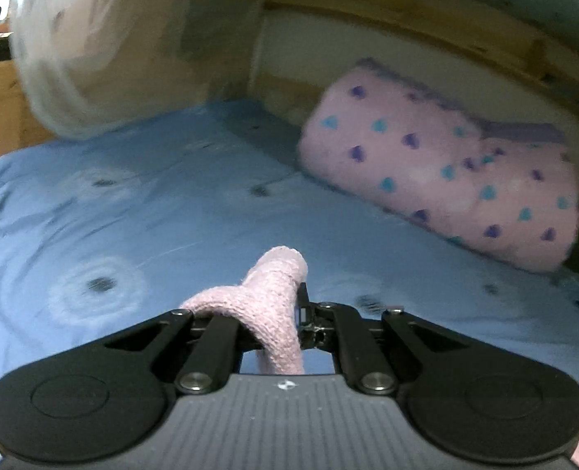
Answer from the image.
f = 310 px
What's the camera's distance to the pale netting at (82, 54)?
The depth is 51.7 cm.
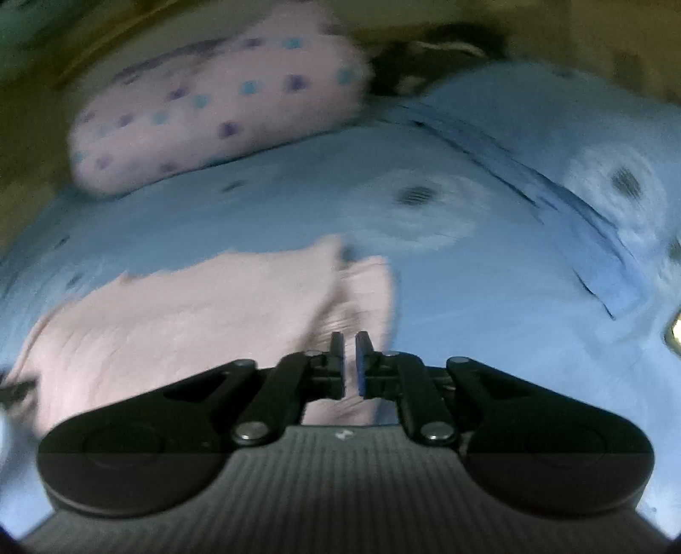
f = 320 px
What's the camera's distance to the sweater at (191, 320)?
The depth is 26.2 cm.
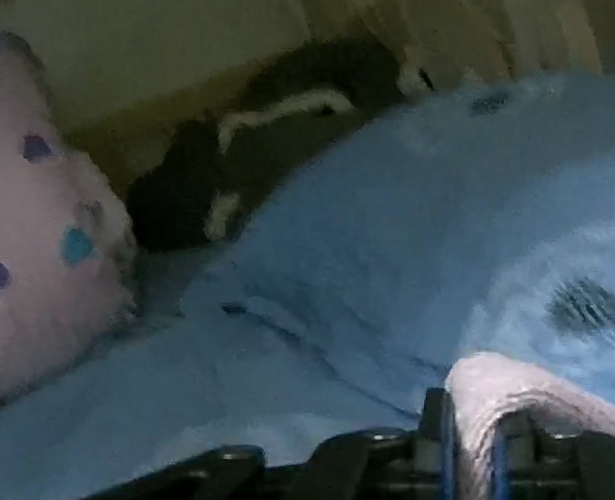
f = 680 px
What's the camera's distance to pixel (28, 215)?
The depth is 70.0 cm.
